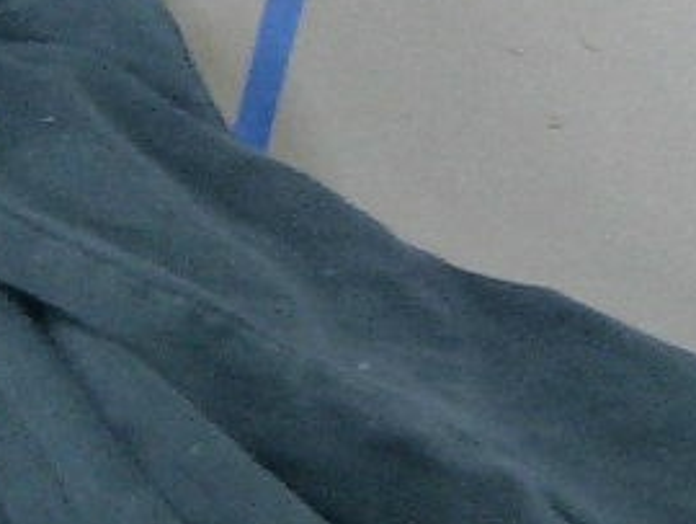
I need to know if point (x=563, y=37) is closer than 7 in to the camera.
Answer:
No
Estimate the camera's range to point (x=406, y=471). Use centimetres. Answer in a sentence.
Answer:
Point (x=406, y=471) sits 23.4 cm from the camera.
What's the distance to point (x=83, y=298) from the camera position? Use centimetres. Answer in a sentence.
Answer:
Seen from the camera, point (x=83, y=298) lies at a depth of 25.2 cm.
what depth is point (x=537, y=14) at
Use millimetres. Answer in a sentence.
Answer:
The range from the camera to point (x=537, y=14) is 286 mm.
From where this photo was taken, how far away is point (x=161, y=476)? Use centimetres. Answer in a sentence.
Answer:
The camera sees point (x=161, y=476) at a depth of 24.0 cm.
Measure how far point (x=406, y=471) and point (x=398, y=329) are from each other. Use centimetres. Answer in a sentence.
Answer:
Taking depth into account, point (x=406, y=471) and point (x=398, y=329) are 4.0 cm apart.
